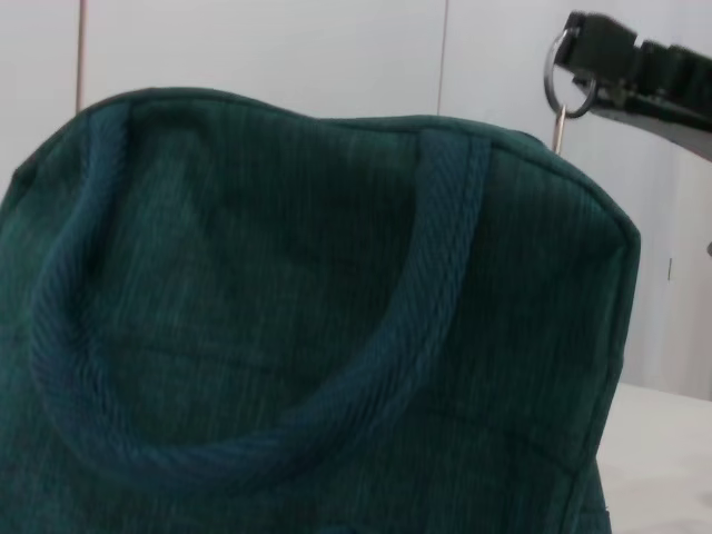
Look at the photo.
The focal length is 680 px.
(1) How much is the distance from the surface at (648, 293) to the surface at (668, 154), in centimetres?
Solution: 23.3 centimetres.
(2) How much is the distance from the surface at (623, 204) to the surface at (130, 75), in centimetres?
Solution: 80.2 centimetres.
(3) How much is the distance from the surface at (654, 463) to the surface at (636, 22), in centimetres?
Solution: 71.3 centimetres.
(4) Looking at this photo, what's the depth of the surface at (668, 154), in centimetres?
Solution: 113.3 centimetres.
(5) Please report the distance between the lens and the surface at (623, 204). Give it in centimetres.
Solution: 102.6 centimetres.
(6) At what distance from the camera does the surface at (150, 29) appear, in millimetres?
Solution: 456 millimetres.
